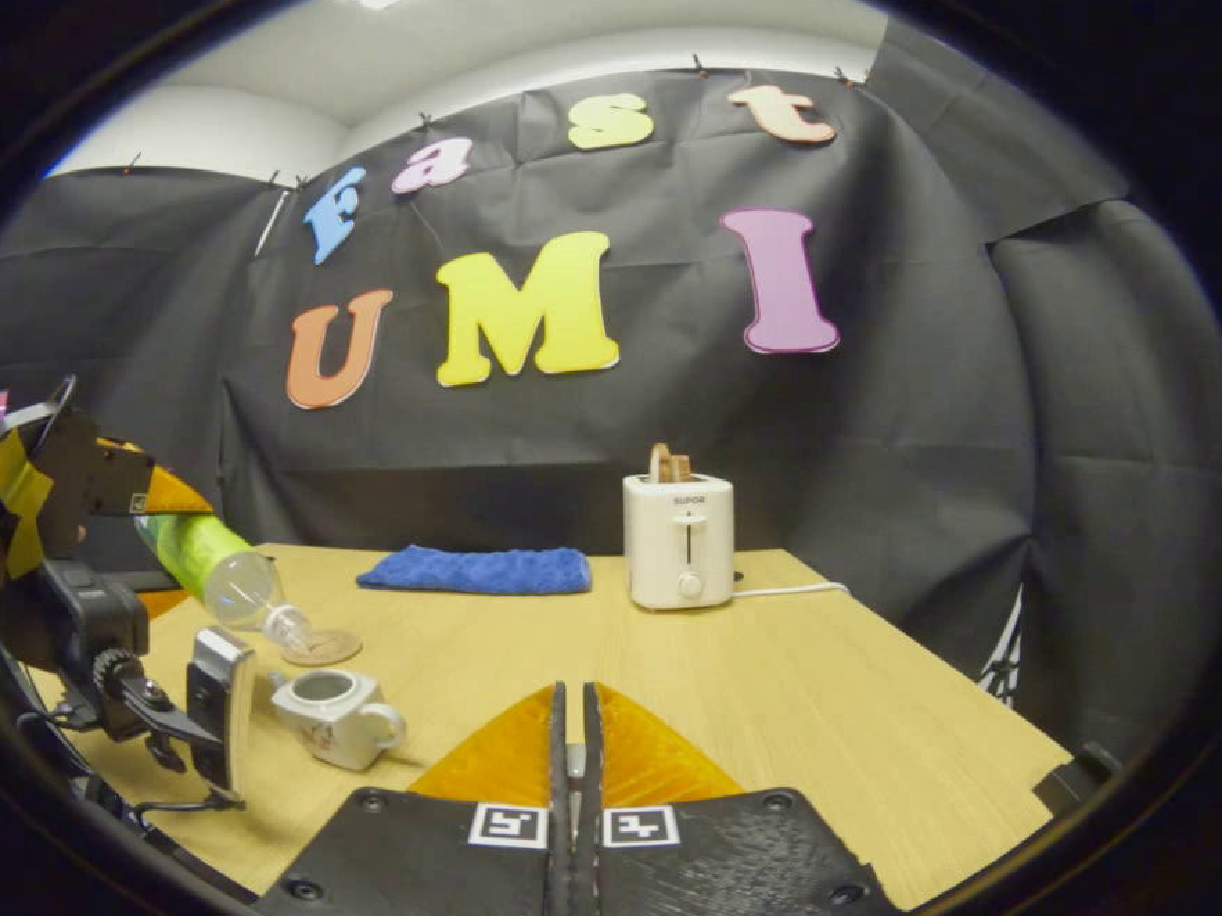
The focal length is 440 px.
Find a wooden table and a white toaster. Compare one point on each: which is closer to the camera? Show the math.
Wooden table: at (800, 703), depth ~ 26.8 cm
White toaster: at (676, 541), depth ~ 49.1 cm
Compare the depths: 26.8 < 49.1
Answer: wooden table
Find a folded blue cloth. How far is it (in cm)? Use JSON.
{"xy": [478, 570], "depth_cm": 64.9}
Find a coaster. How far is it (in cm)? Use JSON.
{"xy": [320, 647], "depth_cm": 38.0}
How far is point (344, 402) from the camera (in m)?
0.86
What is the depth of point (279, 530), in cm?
93.4
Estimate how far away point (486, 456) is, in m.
0.79
